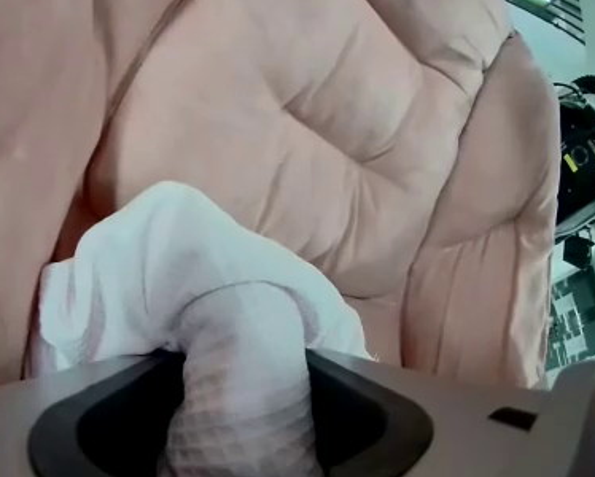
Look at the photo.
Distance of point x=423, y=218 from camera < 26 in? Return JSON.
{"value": true}

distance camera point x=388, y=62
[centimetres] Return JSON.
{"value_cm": 18.2}

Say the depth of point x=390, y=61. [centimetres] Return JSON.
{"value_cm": 18.3}

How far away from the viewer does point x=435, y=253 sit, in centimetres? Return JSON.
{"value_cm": 29.3}

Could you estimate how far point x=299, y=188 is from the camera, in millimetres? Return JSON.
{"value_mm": 180}

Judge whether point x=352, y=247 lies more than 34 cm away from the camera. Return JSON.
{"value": false}

